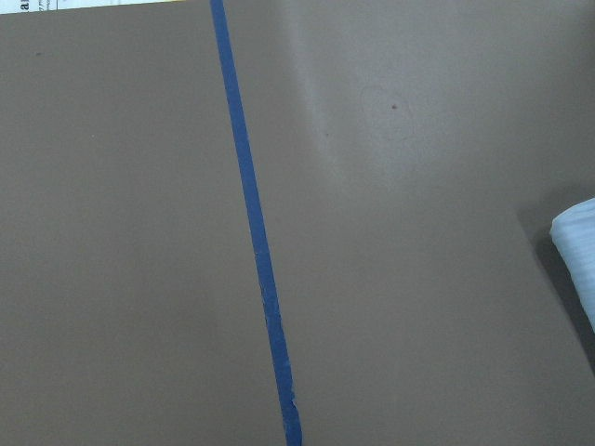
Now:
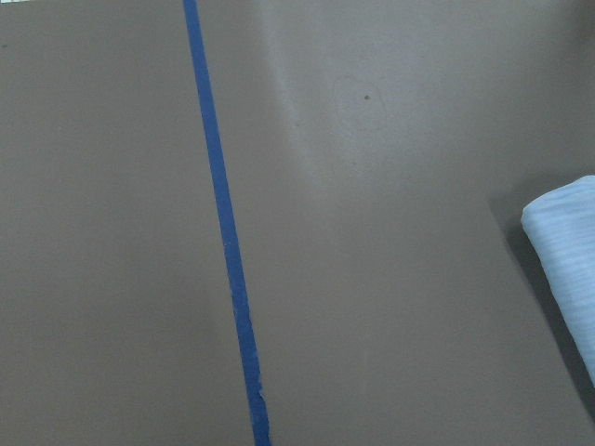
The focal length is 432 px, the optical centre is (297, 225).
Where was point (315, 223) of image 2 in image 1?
[345, 232]
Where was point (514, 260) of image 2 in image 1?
[543, 271]
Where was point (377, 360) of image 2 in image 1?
[408, 370]
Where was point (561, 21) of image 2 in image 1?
[586, 33]
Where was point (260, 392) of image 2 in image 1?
[292, 401]
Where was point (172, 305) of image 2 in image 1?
[204, 312]
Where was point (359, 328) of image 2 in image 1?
[389, 338]
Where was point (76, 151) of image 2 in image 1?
[108, 158]
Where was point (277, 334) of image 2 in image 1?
[308, 342]
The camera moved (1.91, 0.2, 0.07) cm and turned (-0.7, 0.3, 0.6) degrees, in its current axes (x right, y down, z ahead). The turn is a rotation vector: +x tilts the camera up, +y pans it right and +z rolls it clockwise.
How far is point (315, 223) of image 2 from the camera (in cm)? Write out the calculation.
In image 1: (345, 232)
Lens distortion: small
Corrected for the turn = (345, 232) rotated by (0.7, -0.3, -0.6) degrees = (343, 226)
Shift in x = 343 - 315 = 28 px
Pixels from centre = 343 - 297 = 46 px
Depth = (focal length × move right - pixels from centre × move ahead) / shift = (432 × 1.91 - 46 × 0.07) / 28 = (825.12 - 3.22) / 28 = 821.9 / 28 = 29.4 cm
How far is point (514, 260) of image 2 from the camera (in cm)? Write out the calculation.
In image 1: (543, 271)
Lens distortion: small
Corrected for the turn = (543, 271) rotated by (0.7, -0.3, -0.6) degrees = (540, 263)
Shift in x = 540 - 514 = 26 px
Pixels from centre = 540 - 297 = 243 px
Depth = (focal length × move right - pixels from centre × move ahead) / shift = (432 × 1.91 - 243 × 0.07) / 26 = (825.12 - 17.01) / 26 = 808.11 / 26 = 31.1 cm
